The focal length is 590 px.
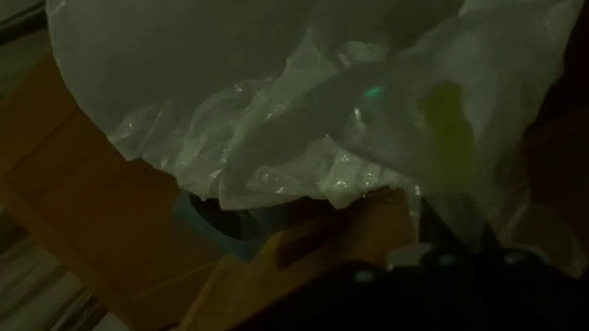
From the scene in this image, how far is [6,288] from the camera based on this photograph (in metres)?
1.593

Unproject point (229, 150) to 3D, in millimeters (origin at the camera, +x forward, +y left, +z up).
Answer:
(331, 35, 9)

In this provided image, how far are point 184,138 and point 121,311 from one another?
3.232 ft

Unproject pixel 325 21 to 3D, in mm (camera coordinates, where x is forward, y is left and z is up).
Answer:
(349, -19, 85)

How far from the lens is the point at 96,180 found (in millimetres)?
1002

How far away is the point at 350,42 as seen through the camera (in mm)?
343

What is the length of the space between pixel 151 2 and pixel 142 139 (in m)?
0.075

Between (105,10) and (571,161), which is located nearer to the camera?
(105,10)

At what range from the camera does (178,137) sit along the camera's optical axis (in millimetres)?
341

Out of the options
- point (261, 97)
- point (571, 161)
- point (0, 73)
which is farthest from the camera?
point (0, 73)

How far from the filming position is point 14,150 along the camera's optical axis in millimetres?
1053

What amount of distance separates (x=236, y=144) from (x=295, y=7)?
0.104 meters

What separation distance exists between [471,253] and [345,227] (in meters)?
0.598

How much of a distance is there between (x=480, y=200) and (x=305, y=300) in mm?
61

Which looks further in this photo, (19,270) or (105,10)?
(19,270)

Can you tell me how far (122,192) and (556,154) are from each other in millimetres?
695

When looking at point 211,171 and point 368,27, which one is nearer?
point 211,171

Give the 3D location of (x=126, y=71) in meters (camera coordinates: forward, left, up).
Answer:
(0.330, 0.090, 0.051)

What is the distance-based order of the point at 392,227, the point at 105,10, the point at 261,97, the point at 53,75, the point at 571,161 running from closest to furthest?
the point at 105,10 → the point at 261,97 → the point at 571,161 → the point at 392,227 → the point at 53,75

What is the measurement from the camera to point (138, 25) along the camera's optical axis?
325 millimetres

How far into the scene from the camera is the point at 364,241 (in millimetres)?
662

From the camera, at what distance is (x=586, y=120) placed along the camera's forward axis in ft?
1.738

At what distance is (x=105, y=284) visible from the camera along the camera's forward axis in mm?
1194
